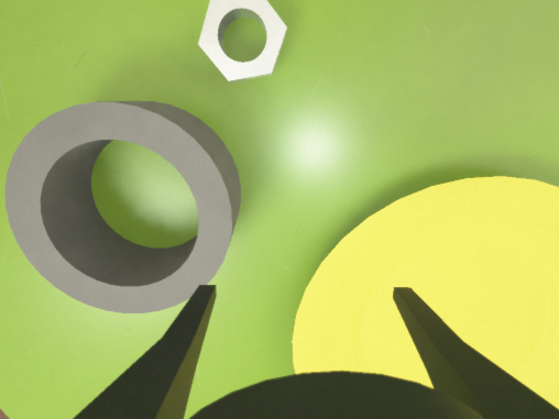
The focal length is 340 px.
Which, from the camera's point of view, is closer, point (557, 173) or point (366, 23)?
point (366, 23)

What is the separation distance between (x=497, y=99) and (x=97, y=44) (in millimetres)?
228

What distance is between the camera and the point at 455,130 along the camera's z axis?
20.3 centimetres

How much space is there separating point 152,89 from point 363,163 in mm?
131

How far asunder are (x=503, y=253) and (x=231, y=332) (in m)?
0.191

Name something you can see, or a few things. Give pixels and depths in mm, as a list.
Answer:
- nut (236, 10): 166 mm
- plate (485, 282): 231 mm

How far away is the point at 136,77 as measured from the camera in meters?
0.191

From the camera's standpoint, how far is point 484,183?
194 mm

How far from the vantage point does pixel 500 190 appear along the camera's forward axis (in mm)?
197

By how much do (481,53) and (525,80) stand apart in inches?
1.23

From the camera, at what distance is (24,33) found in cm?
18.3

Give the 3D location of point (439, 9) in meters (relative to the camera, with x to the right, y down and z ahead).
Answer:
(0.086, -0.107, 0.183)

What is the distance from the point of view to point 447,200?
20.0cm

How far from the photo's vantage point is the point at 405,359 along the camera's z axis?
25.0 centimetres

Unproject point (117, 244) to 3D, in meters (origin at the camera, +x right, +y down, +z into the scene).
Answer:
(-0.101, 0.022, 0.211)

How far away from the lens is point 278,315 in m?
0.241
